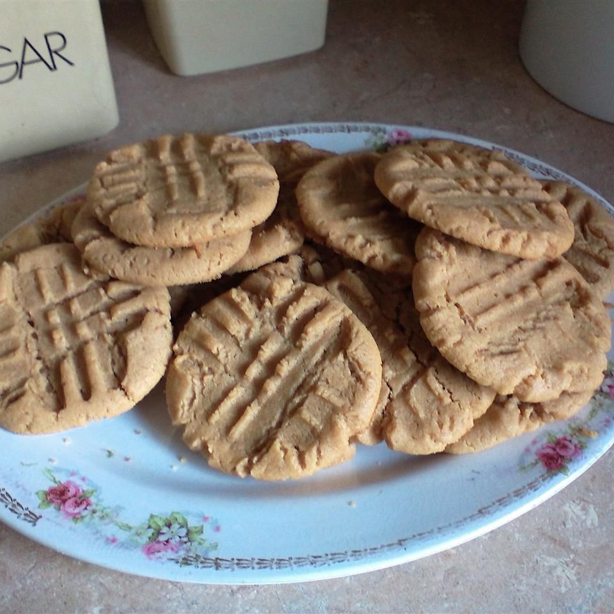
In reality, the round cookie near (274, 379) is 7.2 centimeters wide.
